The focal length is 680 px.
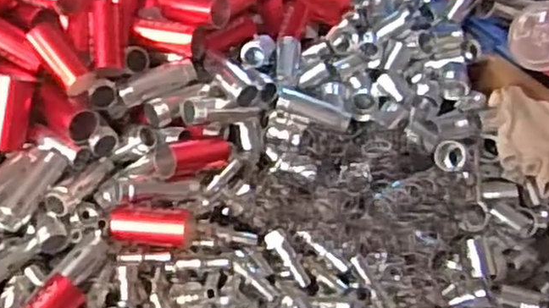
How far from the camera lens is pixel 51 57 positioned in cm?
56.1

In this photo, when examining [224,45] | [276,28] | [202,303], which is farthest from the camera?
[276,28]

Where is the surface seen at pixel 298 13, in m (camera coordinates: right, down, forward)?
(0.026, -0.150, 0.721)

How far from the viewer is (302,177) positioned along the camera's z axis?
23.23 inches

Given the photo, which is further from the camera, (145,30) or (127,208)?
(145,30)

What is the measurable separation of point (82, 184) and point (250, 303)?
17.2cm

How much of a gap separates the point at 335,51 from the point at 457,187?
20.4 cm

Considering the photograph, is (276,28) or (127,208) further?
(276,28)

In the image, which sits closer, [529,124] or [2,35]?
[2,35]

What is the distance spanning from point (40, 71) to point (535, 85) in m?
0.522

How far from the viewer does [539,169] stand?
67.8 cm

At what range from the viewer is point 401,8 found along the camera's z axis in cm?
78.6

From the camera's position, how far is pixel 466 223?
66.5 centimetres

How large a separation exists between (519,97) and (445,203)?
0.512 feet

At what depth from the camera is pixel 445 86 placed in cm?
74.3

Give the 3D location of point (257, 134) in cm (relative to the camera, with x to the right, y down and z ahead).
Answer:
(-1.7, -1.9, 65.1)

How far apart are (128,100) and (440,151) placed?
12.40 inches

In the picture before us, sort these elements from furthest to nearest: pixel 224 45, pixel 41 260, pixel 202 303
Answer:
1. pixel 224 45
2. pixel 41 260
3. pixel 202 303

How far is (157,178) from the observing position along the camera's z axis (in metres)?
0.577

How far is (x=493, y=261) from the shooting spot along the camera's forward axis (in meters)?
0.613

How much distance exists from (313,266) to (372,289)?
5.2 centimetres

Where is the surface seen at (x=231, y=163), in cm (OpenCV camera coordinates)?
(-3.8, 0.9, 60.5)

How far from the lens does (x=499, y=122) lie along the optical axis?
2.308 ft
